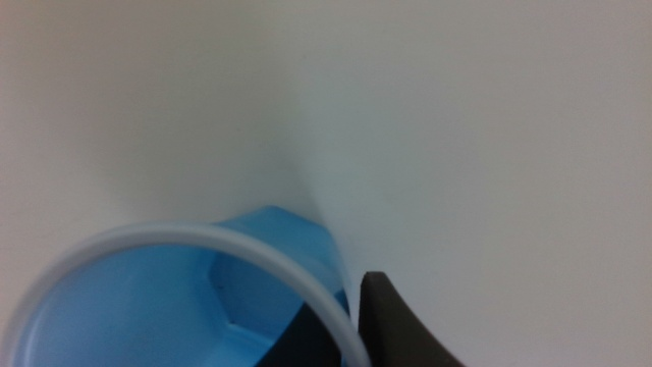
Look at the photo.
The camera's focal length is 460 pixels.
How far is the spot at pixel (635, 32) from where the picture was taken? [m] about 0.159 m
How far off is the spot at pixel (86, 104) from whoever took this picture? [m] about 0.173 m
How far away from the viewer does the spot at pixel (165, 139) sit? [m] about 0.173 m
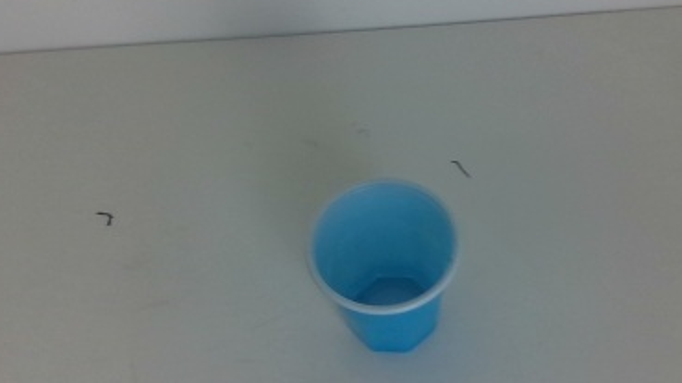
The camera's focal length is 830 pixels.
How far is the spot at pixel (122, 148) from where the picture was taken? [m] about 0.537 m
How far off is the spot at pixel (507, 206) from whoever took this picture? [m] about 0.492 m
How far away from the viewer does the spot at pixel (95, 348) sit? [m] about 0.467 m
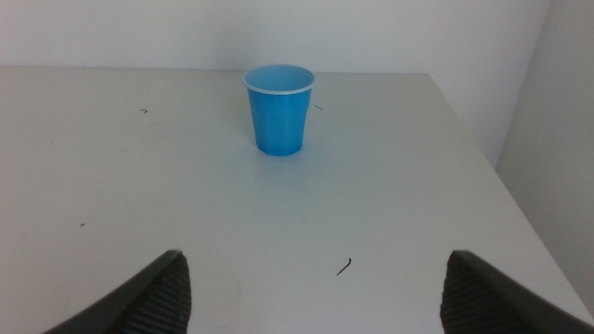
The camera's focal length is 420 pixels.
How far is the spot at pixel (417, 79) from where the picture was taken? [m] about 0.629 m
How far off is the spot at pixel (266, 277) from whoever took this picture? [m] about 0.310 m
How far away from the viewer does the spot at pixel (124, 289) sit? [m] about 0.091 m
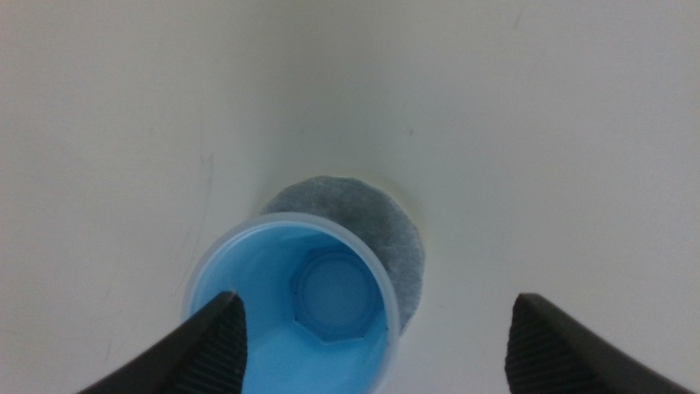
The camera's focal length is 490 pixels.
How far is the spot at pixel (231, 313) from where the picture was taken? [m] about 0.106 m
How far off is the spot at pixel (423, 218) from whoever took this picture? [m] about 0.229 m
How far away from the viewer does the spot at pixel (454, 90) sit? [m] about 0.227 m
